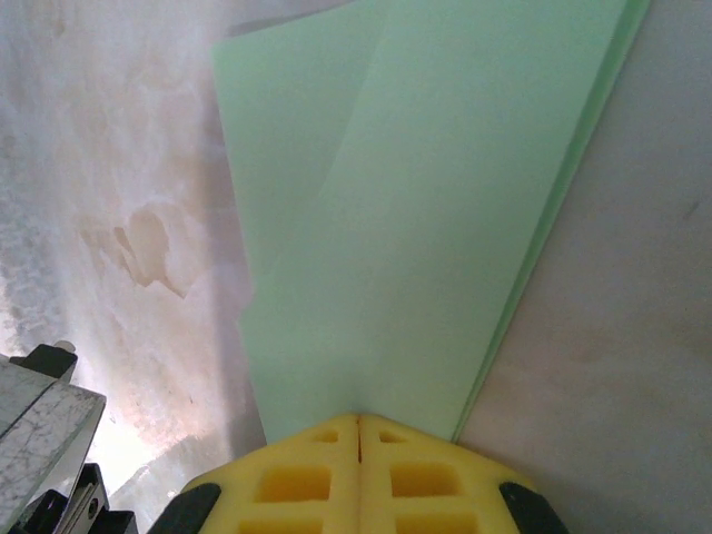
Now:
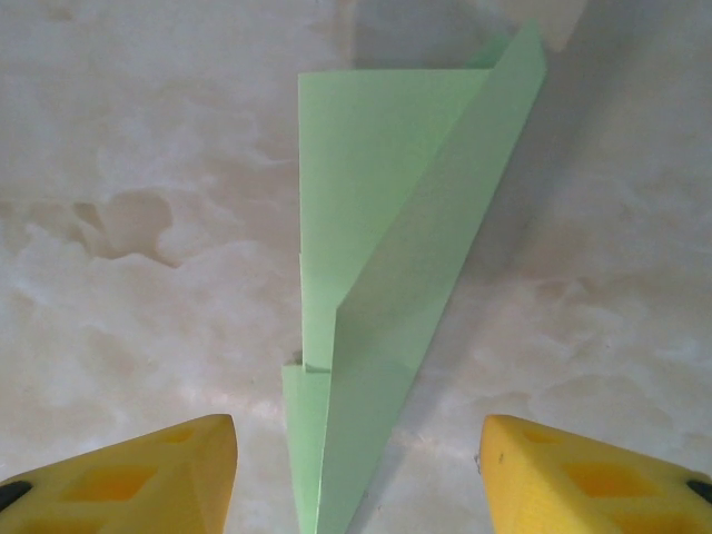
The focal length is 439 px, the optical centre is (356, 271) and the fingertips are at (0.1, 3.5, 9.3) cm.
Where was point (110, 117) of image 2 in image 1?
[108, 129]
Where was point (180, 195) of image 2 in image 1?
[166, 210]
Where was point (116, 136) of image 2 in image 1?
[116, 150]
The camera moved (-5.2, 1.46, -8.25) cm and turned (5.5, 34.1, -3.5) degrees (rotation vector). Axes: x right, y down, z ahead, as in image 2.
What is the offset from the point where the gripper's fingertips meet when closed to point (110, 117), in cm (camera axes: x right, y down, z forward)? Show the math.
In image 1: (108, 129)
Lens distortion: small
Without the rotation = (108, 129) rotated by (-5.5, -34.1, 3.5) degrees = (-466, 32)
Shift in x = -466 - 110 = -576 px
Pixels from centre = -466 - 356 = -822 px
Depth = (focal length * move right - pixels from centre * move ahead) / shift = (439 * (-5.2) - (-822) * (-8.25)) / (-576) = (-2282.8 - 6781.5) / (-576) = -9064.3 / (-576) = 15.7 cm
Right of the camera = (x - centre x) * depth / focal length = (110 - 356) * 15.7 / 439 = -8.8 cm
Down from the camera = (y - centre y) * depth / focal length = (117 - 271) * 15.7 / 439 = -5.5 cm
From the fingertips = (right, down, depth) - fingertips = (-8.8, -5.5, 15.7) - (0.1, 3.5, 9.3) = (-8.9, -9.0, 6.4) cm
Would the fingertips close on that exact spot? no
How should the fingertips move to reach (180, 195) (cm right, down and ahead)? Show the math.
In image 1: (166, 210)
Lens distortion: small
Without the rotation = (166, 210) rotated by (-5.5, -34.1, 3.5) degrees = (-316, 196)
Shift in x = -316 - 180 = -496 px
Pixels from centre = -316 - 356 = -672 px
Depth = (focal length * move right - pixels from centre * move ahead) / shift = (439 * (-5.2) - (-672) * (-8.25)) / (-496) = (-2282.8 - 5544) / (-496) = -7826.8 / (-496) = 15.8 cm
Right of the camera = (x - centre x) * depth / focal length = (180 - 356) * 15.8 / 439 = -6.3 cm
Down from the camera = (y - centre y) * depth / focal length = (195 - 271) * 15.8 / 439 = -2.7 cm
From the fingertips = (right, down, depth) - fingertips = (-6.3, -2.7, 15.8) - (0.1, 3.5, 9.3) = (-6.4, -6.2, 6.5) cm
Would the fingertips close on that exact spot? no
